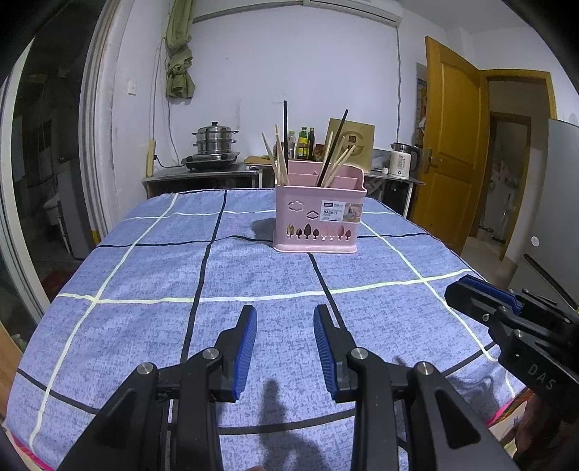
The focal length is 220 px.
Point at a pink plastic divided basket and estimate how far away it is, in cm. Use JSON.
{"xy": [316, 220], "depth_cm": 35.0}
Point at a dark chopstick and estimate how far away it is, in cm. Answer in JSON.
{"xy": [322, 175], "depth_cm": 32.5}
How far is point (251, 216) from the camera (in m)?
0.49
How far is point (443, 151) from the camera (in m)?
1.24
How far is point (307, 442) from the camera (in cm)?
12.0
